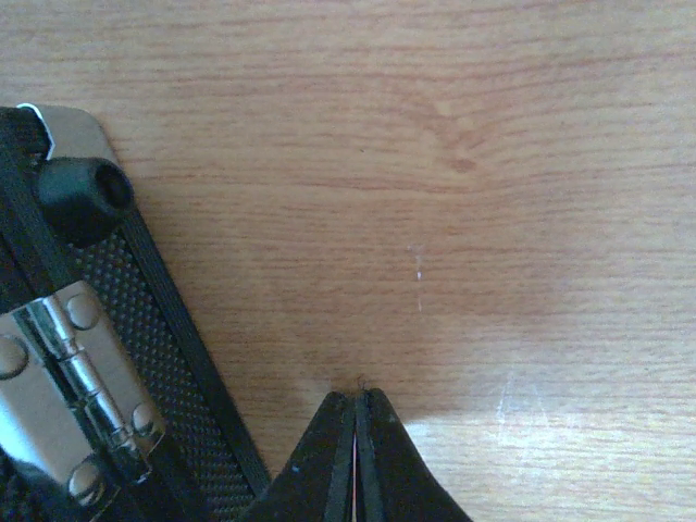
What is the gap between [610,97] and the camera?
0.232 ft

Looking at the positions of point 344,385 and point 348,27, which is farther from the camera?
point 344,385

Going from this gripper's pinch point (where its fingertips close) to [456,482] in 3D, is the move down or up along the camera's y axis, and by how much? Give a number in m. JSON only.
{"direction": "down", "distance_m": 0.018}

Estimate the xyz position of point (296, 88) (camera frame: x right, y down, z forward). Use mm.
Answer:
(-10, -32, 78)

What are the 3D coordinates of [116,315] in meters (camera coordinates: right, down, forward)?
(-0.042, 0.010, 0.077)

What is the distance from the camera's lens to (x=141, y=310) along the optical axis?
0.267 feet

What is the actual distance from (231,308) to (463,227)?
53 mm

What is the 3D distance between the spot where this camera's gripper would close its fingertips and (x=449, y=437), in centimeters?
2.3

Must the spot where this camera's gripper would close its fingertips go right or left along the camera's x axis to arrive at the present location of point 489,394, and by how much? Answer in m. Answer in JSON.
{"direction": "right", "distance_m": 0.029}

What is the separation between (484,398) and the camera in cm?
9.1

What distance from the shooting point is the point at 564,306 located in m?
0.08

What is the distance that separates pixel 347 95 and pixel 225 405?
71mm

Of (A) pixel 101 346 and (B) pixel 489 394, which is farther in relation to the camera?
(B) pixel 489 394

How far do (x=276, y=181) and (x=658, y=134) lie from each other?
6.8 cm

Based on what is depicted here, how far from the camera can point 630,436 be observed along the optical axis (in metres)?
0.09

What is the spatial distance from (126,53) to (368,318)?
71 millimetres

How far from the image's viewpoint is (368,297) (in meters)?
0.09

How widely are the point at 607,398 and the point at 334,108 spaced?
0.08 meters

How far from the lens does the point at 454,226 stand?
0.08m

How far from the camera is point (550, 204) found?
7.7 cm

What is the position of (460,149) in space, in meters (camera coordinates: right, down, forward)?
(0.020, -0.020, 0.077)

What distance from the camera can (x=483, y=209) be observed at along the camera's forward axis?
8.0 cm

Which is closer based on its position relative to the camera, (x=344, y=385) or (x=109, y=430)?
(x=109, y=430)

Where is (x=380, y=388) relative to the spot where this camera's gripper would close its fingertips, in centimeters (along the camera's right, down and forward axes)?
(0.6, -0.7, -0.6)
